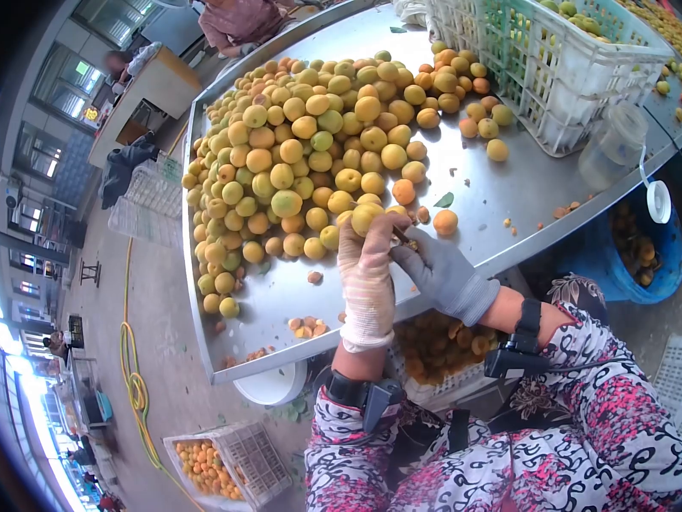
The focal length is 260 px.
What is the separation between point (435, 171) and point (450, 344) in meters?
0.413

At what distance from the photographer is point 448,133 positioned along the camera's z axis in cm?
43.8

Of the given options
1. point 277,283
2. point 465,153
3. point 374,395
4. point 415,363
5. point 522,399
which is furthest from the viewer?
point 415,363

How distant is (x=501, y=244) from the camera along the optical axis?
35.7 centimetres

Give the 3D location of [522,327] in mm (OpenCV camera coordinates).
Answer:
(179, 73, 208)

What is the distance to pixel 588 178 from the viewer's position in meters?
0.287

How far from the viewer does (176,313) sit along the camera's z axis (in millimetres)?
1198

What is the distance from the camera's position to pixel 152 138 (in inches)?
78.39

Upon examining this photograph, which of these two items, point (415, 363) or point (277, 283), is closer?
point (277, 283)

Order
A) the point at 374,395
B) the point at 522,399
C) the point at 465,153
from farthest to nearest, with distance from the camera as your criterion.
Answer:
the point at 465,153
the point at 522,399
the point at 374,395

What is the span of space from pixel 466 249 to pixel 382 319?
0.677 feet

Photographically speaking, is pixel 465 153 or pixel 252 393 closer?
pixel 465 153

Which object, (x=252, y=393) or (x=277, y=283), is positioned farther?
(x=252, y=393)

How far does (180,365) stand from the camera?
3.649ft

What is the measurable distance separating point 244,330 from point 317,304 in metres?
0.187

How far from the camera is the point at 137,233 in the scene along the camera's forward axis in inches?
36.66

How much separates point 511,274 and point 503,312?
31.1cm

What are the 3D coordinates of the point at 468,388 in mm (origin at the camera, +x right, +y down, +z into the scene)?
(246, 265, 423)

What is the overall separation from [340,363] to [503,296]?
0.193 m

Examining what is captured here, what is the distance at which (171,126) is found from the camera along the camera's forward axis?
173.6 centimetres

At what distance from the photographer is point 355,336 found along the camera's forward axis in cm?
26.4

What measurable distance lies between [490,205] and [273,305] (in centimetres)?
43.7

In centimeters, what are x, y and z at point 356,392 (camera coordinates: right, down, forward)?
(1.5, 15.7, 27.1)
